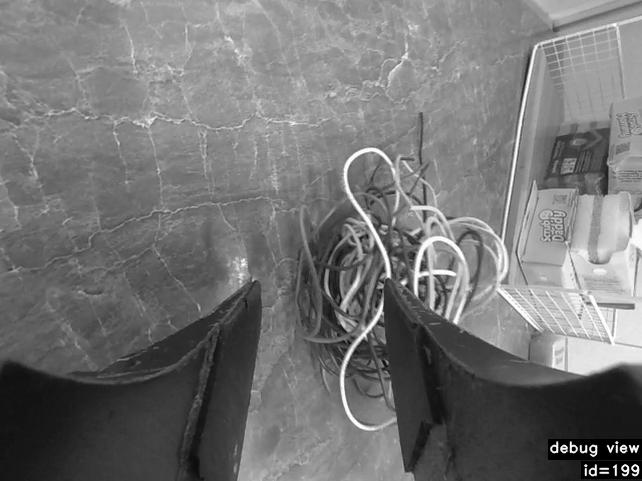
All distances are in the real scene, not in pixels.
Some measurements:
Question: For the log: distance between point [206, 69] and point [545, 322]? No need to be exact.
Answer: 47 cm.

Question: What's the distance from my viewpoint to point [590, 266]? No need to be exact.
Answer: 39 cm.

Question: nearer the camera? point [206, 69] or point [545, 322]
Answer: Point [206, 69].

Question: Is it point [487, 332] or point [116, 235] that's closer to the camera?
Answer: Point [116, 235].

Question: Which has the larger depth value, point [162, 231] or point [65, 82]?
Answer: Point [162, 231].

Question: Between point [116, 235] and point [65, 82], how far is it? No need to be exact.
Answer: 5 cm.

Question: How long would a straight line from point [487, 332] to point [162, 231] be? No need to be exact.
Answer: 33 cm.

